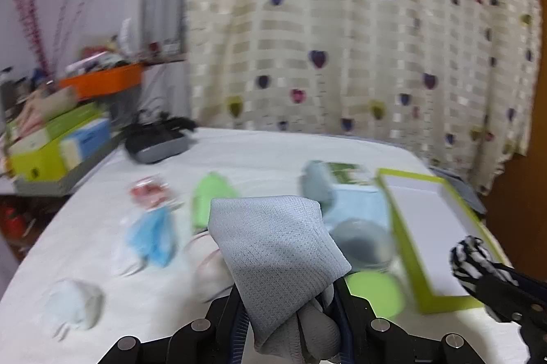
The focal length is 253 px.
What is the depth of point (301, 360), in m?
0.089
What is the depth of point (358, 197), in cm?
29.1
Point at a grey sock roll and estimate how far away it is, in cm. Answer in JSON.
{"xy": [279, 257], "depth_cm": 9.1}
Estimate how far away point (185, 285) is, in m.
0.245
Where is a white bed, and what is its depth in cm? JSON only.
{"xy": [152, 301], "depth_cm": 22.1}
